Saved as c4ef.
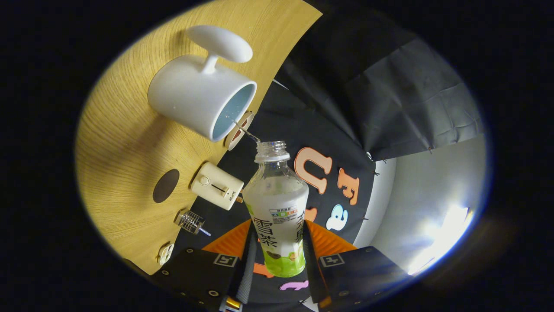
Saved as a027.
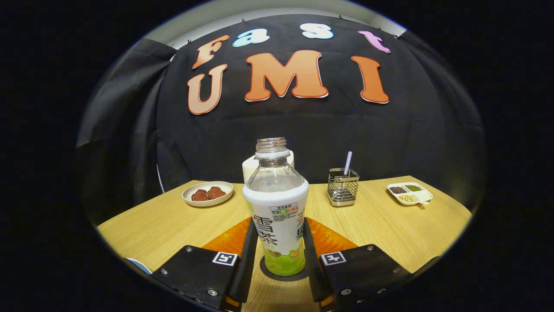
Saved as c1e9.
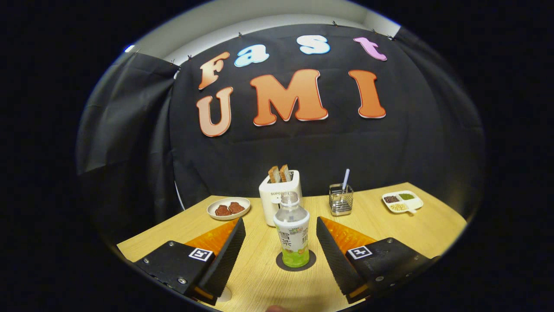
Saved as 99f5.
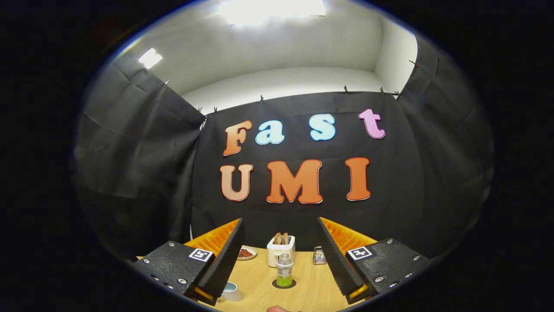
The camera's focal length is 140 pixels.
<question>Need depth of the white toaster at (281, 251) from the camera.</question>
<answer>Seen from the camera, the white toaster at (281, 251) lies at a depth of 48.7 cm.</answer>
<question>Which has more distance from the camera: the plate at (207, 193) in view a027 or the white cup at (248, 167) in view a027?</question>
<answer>Of the white cup at (248, 167) in view a027 and the plate at (207, 193) in view a027, the more distant from the viewpoint is the plate.</answer>
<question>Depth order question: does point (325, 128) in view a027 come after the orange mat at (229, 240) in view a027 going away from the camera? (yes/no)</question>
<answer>yes</answer>
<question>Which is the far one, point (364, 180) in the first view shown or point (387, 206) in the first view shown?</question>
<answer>Seen from the camera, of point (364, 180) in the first view shown and point (387, 206) in the first view shown the further one is point (387, 206) in the first view shown.</answer>
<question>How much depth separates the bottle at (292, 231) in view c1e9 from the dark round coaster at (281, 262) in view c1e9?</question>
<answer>Relative to the bottle at (292, 231) in view c1e9, the dark round coaster at (281, 262) in view c1e9 is further back by 6.1 cm.</answer>
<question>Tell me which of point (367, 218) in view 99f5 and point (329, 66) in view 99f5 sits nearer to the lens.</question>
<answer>Out of point (367, 218) in view 99f5 and point (329, 66) in view 99f5, closest to the camera is point (367, 218) in view 99f5.</answer>
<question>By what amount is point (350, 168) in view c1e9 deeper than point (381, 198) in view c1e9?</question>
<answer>Point (350, 168) in view c1e9 is farther from the camera than point (381, 198) in view c1e9 by 16.0 cm.</answer>
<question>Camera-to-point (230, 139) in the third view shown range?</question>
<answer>The z-distance from the camera to point (230, 139) in the third view shown is 66.6 cm.</answer>
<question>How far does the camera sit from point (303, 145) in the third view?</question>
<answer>Point (303, 145) in the third view appears at a camera distance of 59.2 cm.</answer>
